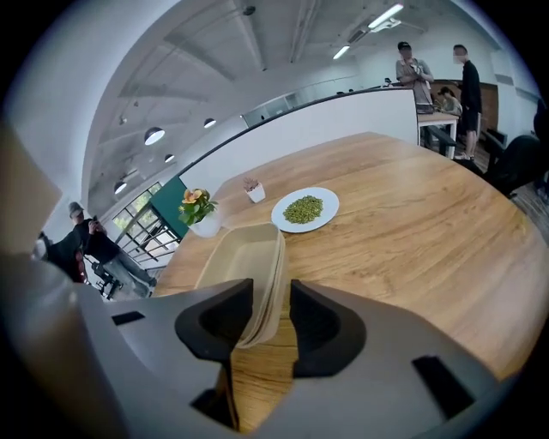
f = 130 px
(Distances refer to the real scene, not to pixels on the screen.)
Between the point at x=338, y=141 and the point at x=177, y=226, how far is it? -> Straight line: 163.7 cm.
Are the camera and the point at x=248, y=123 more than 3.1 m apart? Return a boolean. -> True
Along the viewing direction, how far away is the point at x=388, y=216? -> Its depth is about 19.2 cm.
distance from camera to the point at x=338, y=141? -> The depth is 61.4 cm.
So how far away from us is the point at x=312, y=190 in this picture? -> Depth: 33.0 cm.
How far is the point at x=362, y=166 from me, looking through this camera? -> The point at x=362, y=166 sits about 34.5 cm away.
